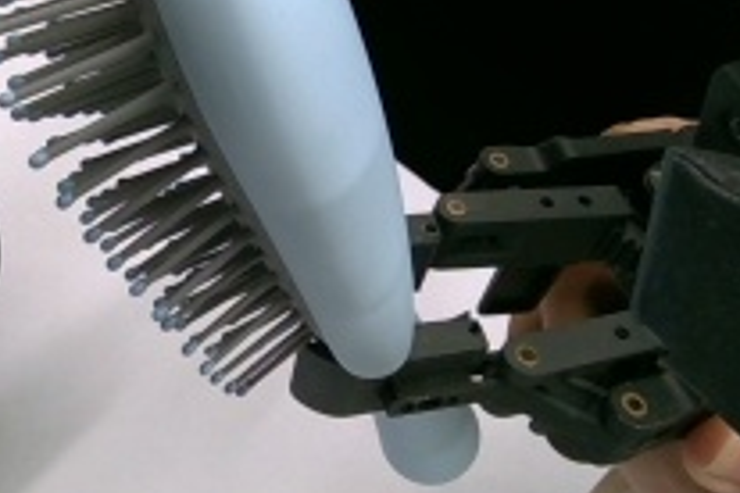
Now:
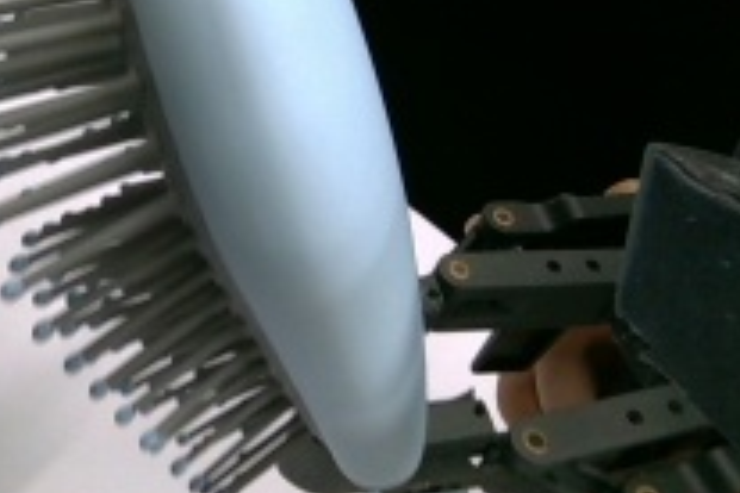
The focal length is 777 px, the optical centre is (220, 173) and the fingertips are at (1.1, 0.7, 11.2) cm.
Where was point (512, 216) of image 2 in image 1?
[508, 159]
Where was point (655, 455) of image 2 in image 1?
[644, 373]
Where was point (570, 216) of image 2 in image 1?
[563, 156]
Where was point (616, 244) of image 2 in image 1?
[611, 184]
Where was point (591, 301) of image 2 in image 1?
[585, 236]
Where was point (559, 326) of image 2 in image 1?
[557, 263]
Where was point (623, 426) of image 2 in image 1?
[611, 341]
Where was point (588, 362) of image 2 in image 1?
[590, 302]
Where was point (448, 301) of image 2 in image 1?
[446, 237]
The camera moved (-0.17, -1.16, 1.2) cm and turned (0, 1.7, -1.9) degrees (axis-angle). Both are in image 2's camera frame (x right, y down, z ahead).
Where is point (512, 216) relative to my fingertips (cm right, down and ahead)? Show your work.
Same point in image 1: (508, 159)
Lens distortion: small
Without the rotation = (508, 159) rotated by (0, -1.7, 1.9) degrees = (482, 168)
Parallax in y = 168 - 216 = -48 px
Pixels from centre = 168 - 173 = -5 px
Depth = (focal length * move down - pixels from centre * move ahead) / parallax = (777 * (-1.16) - (-5) * 1.2) / (-48) = (-901.32 - (-6)) / (-48) = -895.32 / (-48) = 18.7 cm
Right of the camera = (x - centre x) * depth / focal length = (512 - 220) * 18.7 / 777 = 7.0 cm
Down from the camera = (y - centre y) * depth / focal length = (216 - 173) * 18.7 / 777 = 1.0 cm
From the fingertips = (right, down, depth) - fingertips = (7.0, 1.0, 18.7) - (1.1, 0.7, 11.2) = (5.9, 0.3, 7.5) cm
Between the fingers? no
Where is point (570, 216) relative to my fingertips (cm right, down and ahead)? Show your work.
Same point in image 1: (563, 156)
Lens distortion: small
Without the rotation = (563, 156) rotated by (0, -1.7, 1.9) degrees = (536, 167)
Parallax in y = 167 - 216 = -49 px
Pixels from centre = 167 - 173 = -6 px
Depth = (focal length * move down - pixels from centre * move ahead) / parallax = (777 * (-1.16) - (-6) * 1.2) / (-49) = (-901.32 - (-7.2)) / (-49) = -894.12 / (-49) = 18.2 cm
Right of the camera = (x - centre x) * depth / focal length = (570 - 220) * 18.2 / 777 = 8.2 cm
Down from the camera = (y - centre y) * depth / focal length = (216 - 173) * 18.2 / 777 = 1.0 cm
From the fingertips = (right, down, depth) - fingertips = (8.2, 1.0, 18.2) - (1.1, 0.7, 11.2) = (7.1, 0.3, 7.0) cm
Between the fingers? no
